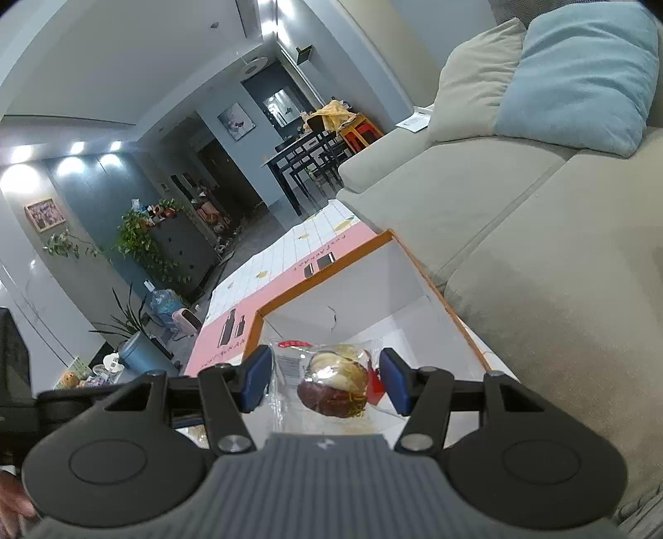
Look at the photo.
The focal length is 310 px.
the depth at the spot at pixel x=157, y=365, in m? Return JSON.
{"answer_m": 1.774}
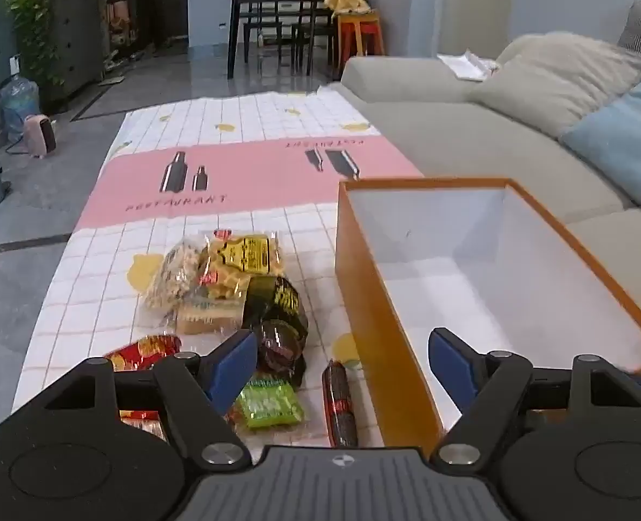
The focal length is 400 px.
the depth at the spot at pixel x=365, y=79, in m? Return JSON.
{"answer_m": 1.173}
